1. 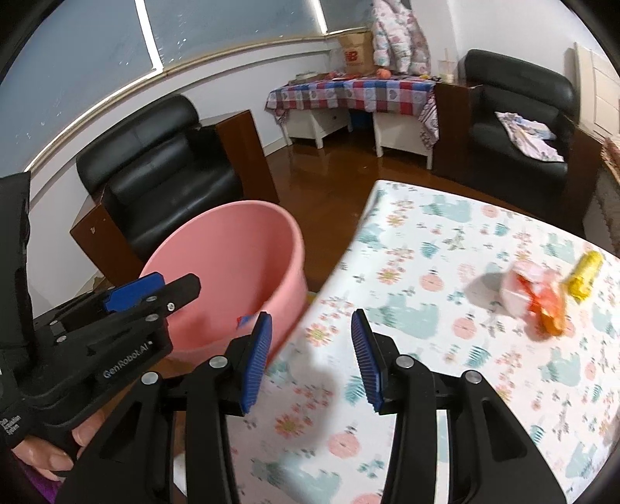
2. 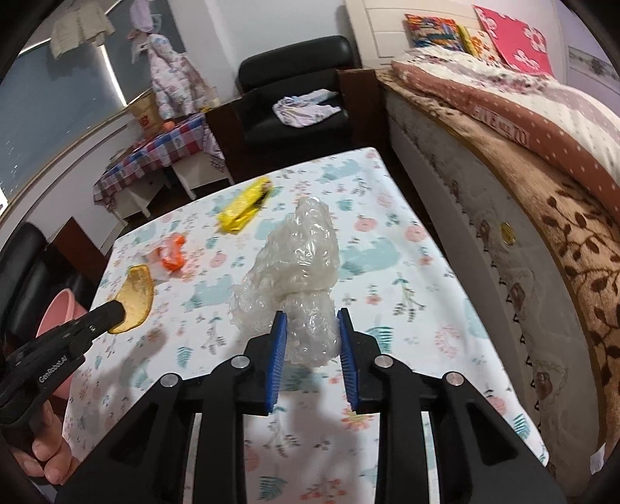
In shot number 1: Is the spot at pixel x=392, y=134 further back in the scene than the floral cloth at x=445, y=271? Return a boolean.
true
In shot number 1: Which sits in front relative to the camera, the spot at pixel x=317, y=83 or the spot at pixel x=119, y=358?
the spot at pixel x=119, y=358
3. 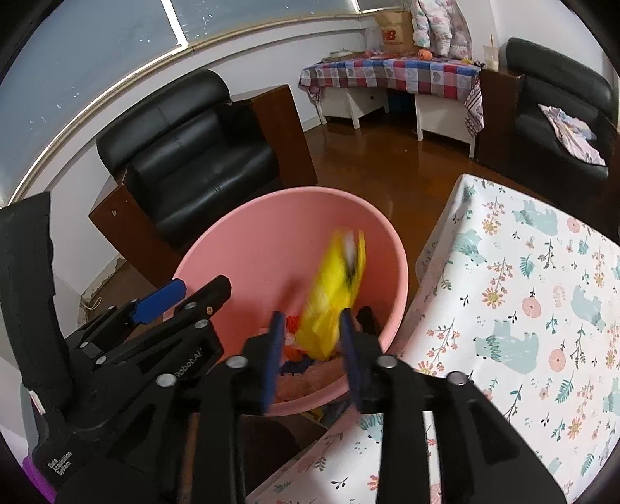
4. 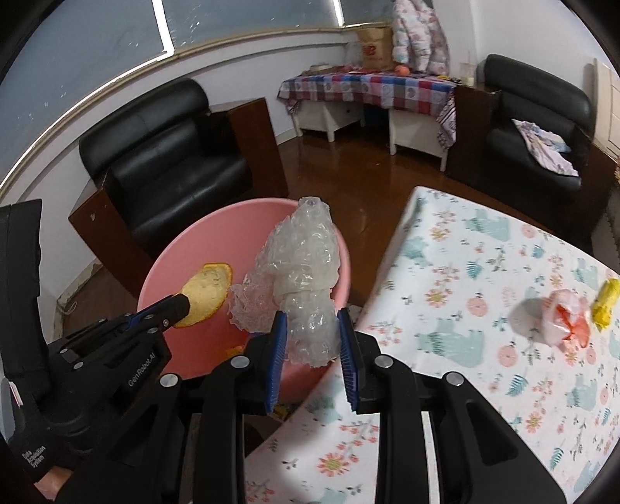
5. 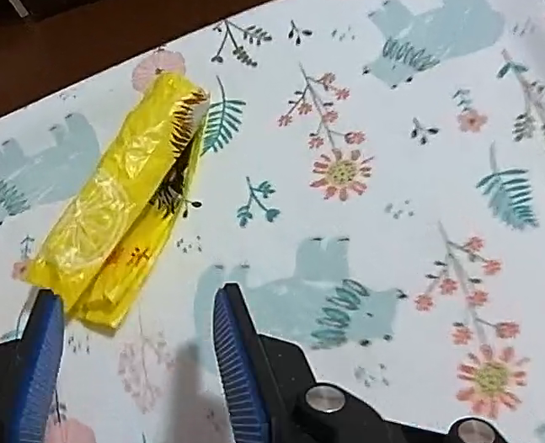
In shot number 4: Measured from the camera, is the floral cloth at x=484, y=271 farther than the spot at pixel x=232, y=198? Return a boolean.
false
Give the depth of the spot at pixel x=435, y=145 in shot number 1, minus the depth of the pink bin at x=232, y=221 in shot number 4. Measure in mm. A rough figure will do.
752 millimeters
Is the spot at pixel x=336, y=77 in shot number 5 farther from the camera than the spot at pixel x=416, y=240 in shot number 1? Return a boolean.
false
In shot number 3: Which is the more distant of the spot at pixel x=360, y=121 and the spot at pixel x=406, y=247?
the spot at pixel x=360, y=121
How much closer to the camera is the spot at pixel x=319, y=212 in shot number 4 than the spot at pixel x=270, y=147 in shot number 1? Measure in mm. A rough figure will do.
1750 millimeters
